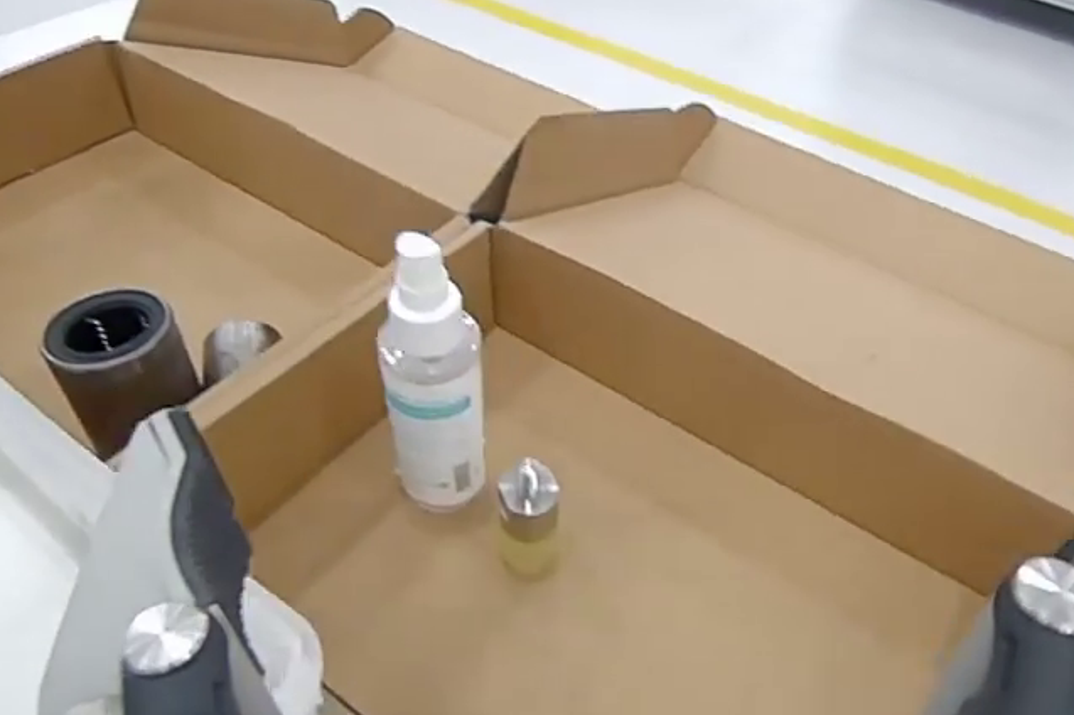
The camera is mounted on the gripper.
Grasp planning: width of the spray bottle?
~0.04 m
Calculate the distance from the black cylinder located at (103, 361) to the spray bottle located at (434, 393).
~0.14 m
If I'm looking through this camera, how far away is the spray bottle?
~0.31 m
